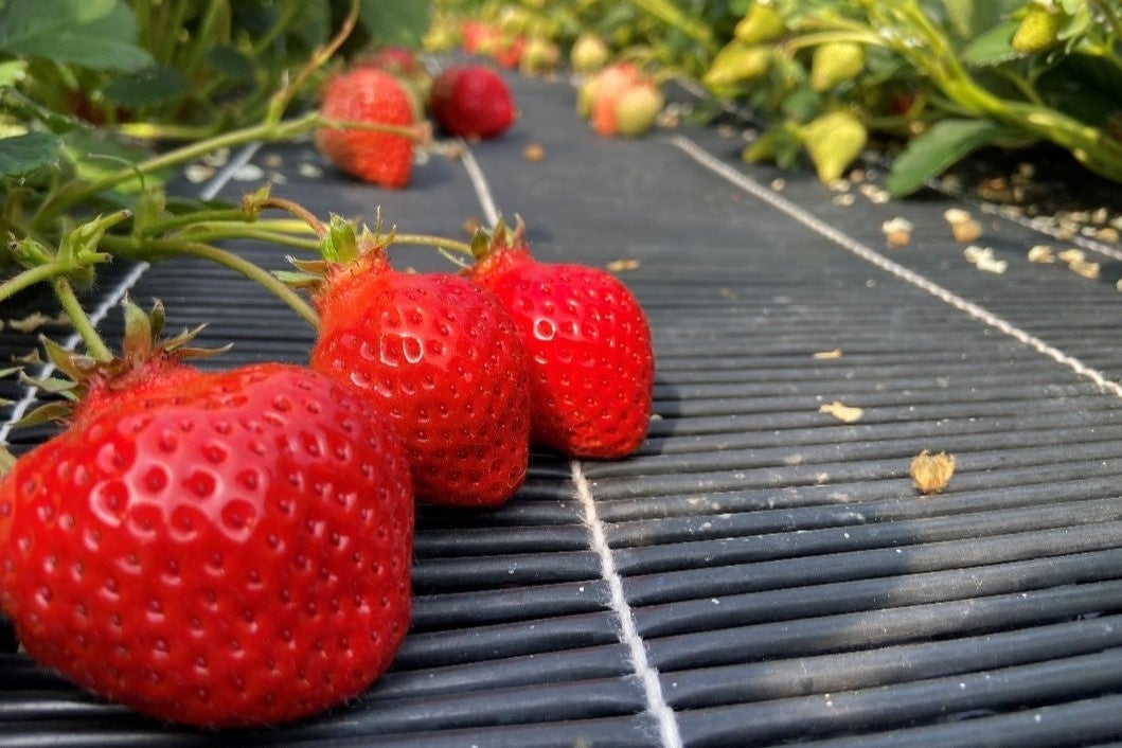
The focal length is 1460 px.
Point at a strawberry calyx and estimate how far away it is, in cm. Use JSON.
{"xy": [118, 370], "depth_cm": 20.8}
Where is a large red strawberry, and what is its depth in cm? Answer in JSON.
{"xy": [430, 370], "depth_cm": 22.4}
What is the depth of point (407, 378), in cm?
22.4
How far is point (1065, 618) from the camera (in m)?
0.225
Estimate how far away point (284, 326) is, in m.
0.290
